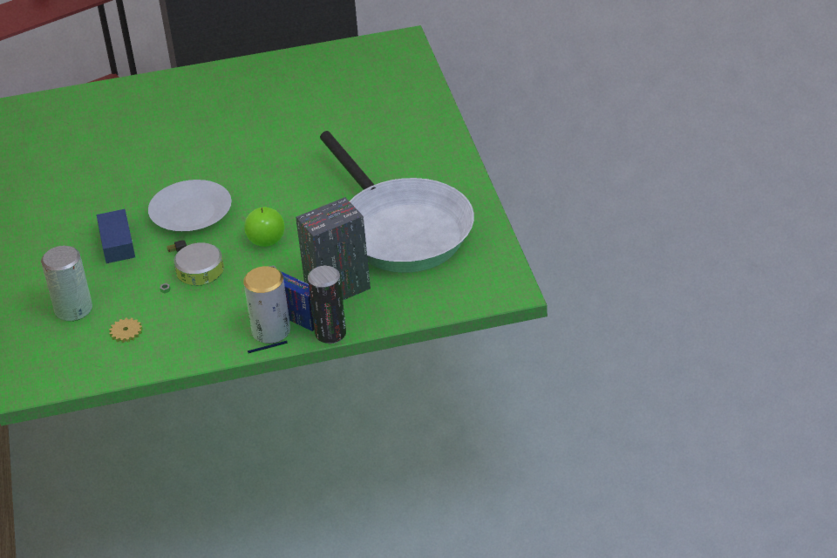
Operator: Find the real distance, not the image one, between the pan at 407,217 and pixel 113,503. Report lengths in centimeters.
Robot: approximately 89 centimeters
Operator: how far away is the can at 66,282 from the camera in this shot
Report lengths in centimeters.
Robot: approximately 278 centimeters
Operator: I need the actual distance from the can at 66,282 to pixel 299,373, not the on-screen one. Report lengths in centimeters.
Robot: approximately 91 centimeters
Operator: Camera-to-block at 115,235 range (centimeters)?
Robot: approximately 296 centimeters
